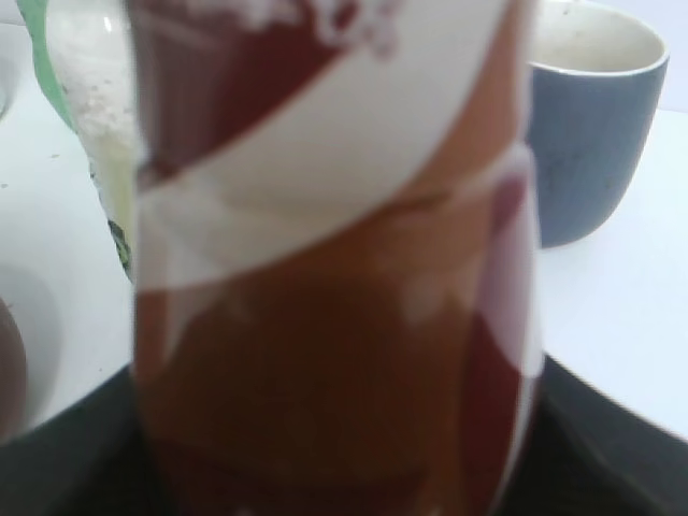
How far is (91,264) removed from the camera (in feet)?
0.71

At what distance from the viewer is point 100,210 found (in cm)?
24.0

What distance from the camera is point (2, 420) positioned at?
0.15 m

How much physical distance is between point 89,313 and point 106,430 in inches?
5.51

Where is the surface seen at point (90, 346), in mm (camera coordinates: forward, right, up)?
(188, -90, -38)

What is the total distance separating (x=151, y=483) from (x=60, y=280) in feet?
0.54

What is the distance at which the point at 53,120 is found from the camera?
0.29 metres

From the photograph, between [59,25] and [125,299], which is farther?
[125,299]

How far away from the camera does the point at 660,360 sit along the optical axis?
0.19m

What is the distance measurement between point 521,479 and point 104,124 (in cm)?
13.2

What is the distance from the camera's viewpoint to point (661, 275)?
22.4cm

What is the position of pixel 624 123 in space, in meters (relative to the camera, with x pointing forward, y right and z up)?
(0.189, 0.099, 0.041)

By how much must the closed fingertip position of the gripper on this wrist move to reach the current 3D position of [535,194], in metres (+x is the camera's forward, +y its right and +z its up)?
(0.081, 0.073, 0.042)

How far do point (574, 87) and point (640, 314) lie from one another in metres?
0.10

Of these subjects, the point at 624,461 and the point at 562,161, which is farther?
the point at 562,161

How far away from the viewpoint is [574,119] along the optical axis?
183 millimetres

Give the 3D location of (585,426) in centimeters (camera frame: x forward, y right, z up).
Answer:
(7.4, 3.3, -2.6)

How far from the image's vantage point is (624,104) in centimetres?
18.3

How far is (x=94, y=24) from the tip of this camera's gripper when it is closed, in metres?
0.10

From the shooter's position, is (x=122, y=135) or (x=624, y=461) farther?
(x=122, y=135)

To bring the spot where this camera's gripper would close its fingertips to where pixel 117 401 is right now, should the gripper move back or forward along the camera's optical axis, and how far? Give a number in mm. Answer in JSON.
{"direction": "back", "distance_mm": 40}

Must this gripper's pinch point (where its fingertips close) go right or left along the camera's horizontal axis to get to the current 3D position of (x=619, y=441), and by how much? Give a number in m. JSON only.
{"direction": "right", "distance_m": 0.037}

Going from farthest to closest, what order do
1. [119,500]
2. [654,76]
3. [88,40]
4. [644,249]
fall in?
1. [644,249]
2. [654,76]
3. [88,40]
4. [119,500]

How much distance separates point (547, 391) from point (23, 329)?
188mm

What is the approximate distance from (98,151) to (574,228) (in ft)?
0.59

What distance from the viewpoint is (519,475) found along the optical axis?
0.08m

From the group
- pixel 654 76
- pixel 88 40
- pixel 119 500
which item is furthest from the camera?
pixel 654 76
